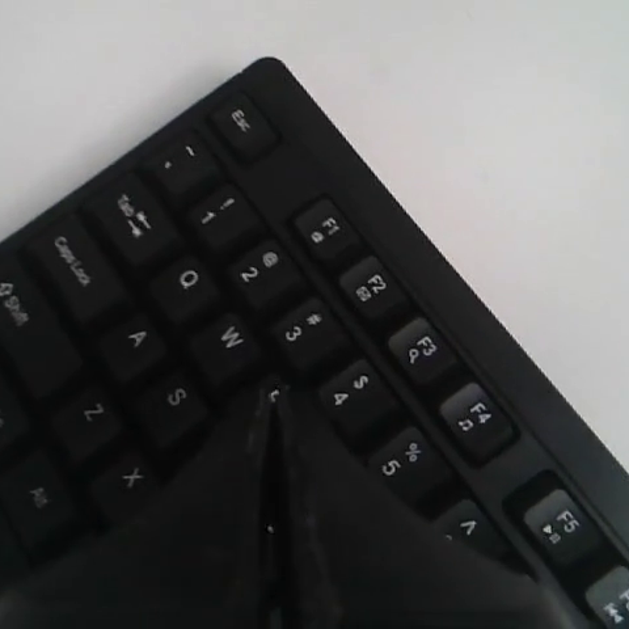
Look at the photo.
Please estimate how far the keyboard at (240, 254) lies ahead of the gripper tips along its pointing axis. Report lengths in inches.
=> ~2.2 in.
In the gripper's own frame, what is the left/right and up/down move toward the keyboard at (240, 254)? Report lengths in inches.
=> 0.3 in to the left and 0.9 in up.
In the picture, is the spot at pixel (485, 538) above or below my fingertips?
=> Below.
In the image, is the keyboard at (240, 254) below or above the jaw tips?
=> Above.
